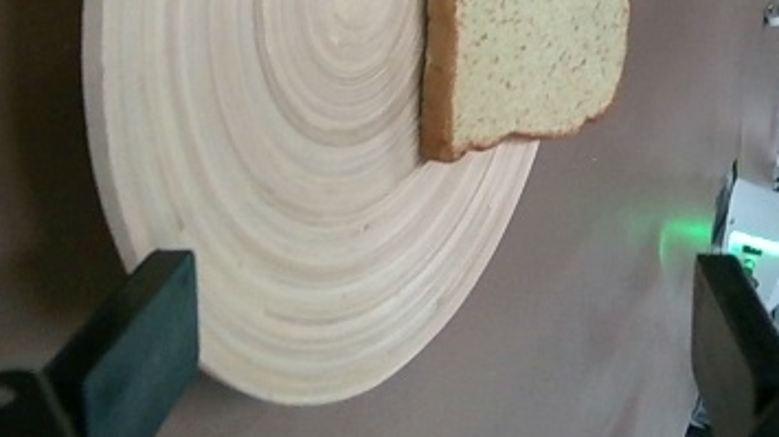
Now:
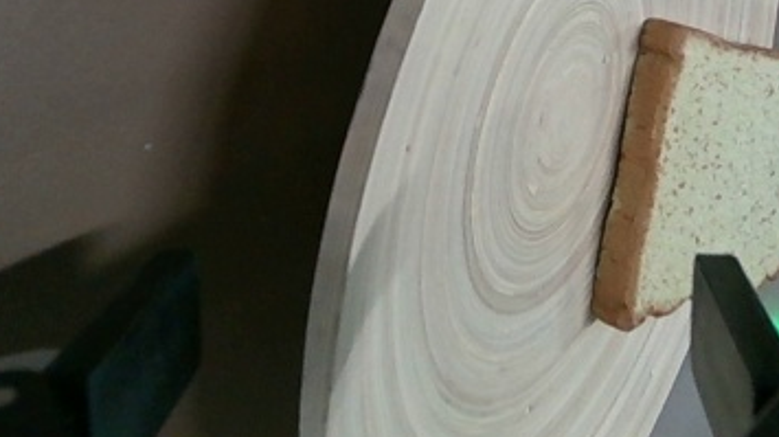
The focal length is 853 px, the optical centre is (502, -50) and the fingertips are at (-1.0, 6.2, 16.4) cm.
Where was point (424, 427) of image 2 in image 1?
[244, 217]
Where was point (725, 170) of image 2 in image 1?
[525, 24]
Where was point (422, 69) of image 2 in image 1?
out of view
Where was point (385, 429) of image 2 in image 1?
[197, 207]
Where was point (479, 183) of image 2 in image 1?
[271, 25]
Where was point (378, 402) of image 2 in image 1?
[184, 181]
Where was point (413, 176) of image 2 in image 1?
out of view
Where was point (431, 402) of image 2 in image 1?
[249, 200]
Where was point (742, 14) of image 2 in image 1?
out of view
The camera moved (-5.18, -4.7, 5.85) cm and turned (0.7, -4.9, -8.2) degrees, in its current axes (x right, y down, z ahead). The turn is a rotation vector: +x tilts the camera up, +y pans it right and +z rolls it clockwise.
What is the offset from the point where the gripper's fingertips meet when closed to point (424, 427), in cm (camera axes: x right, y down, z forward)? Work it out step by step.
Match in image 1: (244, 217)
Lens distortion: small
With the camera's turn undone = (244, 217) rotated by (-0.7, 4.9, 8.2) degrees = (286, 188)
Shift in y = 188 − 427 = -239 px
Pixels from centre = 188 − (-50) = 238 px
Depth = (focal length × move down − pixels from centre × move ahead) ÷ shift = (853 × (-4.7) − 238 × 5.85) ÷ (-239) = (-4009.1 − 1392.3) ÷ (-239) = -5401.4 ÷ (-239) = 22.6 cm
Right of the camera ≈ -2.1 cm
Down from the camera ≈ 12.8 cm
Offset = (right, down, depth) − fingertips = (-2.1, 12.8, 22.6) − (-1.0, 6.2, 16.4) = (-1.1, 6.6, 6.2) cm
If I closed now, would that point be between the fingertips? no
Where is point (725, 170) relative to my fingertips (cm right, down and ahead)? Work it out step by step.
Match in image 1: (525, 24)
Lens distortion: small
With the camera's turn undone = (525, 24) rotated by (-0.7, 4.9, 8.2) degrees = (587, 43)
Shift in x = 587 − 725 = -138 px
Pixels from centre = 587 − 502 = 85 px
Depth = (focal length × move right − pixels from centre × move ahead) ÷ shift = (853 × (-5.18) − 85 × 5.85) ÷ (-138) = (-4418.54 − 497.25) ÷ (-138) = -4915.79 ÷ (-138) = 35.6 cm
Right of the camera = (x − centre x) × depth ÷ focal length = (725 − 502) × 35.6 ÷ 853 = 9.3 cm
Down from the camera = (y − centre y) × depth ÷ focal length = (170 − (-50)) × 35.6 ÷ 853 = 9.2 cm
Offset = (right, down, depth) − fingertips = (9.3, 9.2, 35.6) − (-1.0, 6.2, 16.4) = (10.3, 3.0, 19.2) cm
If I closed now, would that point be between the fingertips? no
